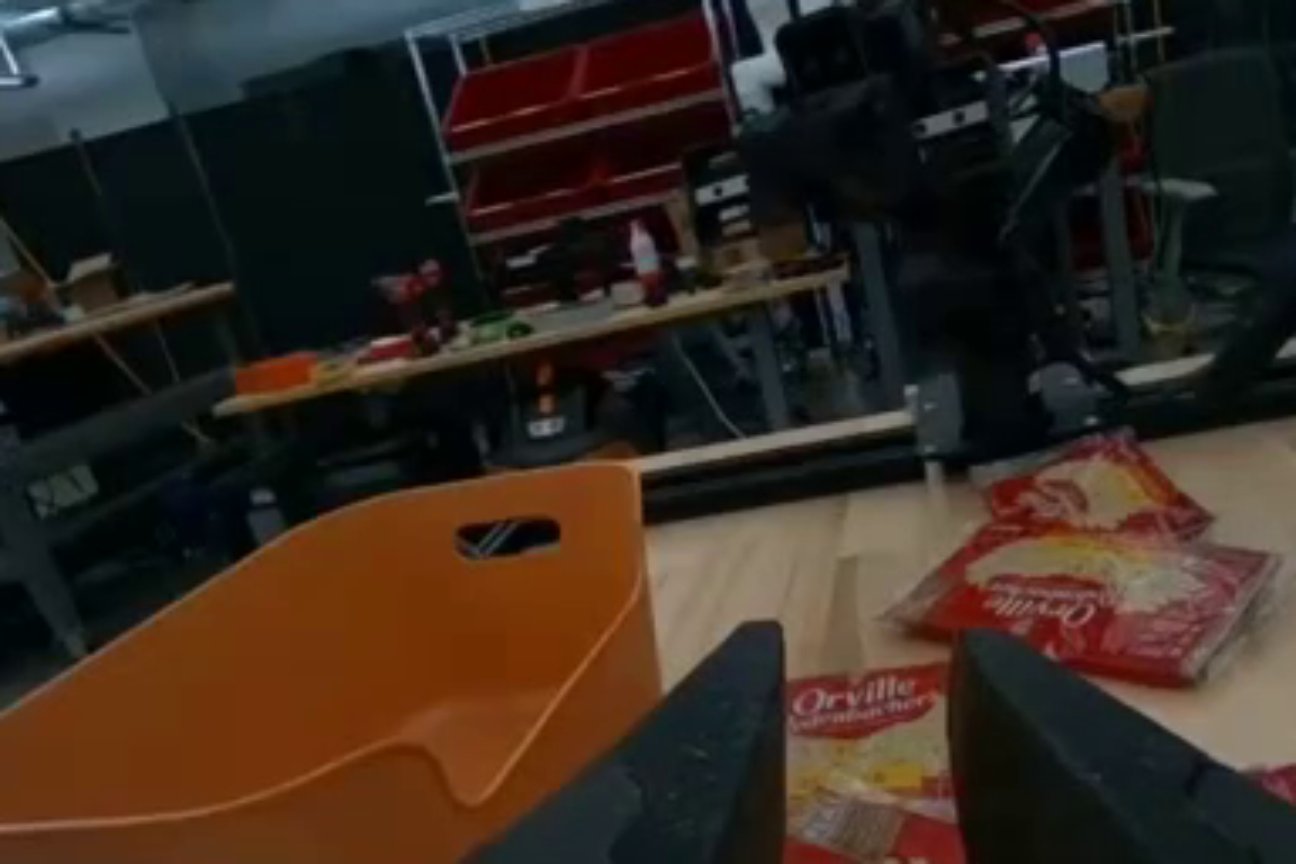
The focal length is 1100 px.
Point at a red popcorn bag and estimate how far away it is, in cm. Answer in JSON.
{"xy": [1125, 602], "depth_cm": 50.8}
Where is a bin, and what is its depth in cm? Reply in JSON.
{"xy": [329, 720], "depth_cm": 52.6}
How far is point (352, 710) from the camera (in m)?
0.539
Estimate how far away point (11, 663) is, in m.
3.529
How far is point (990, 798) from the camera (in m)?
0.091
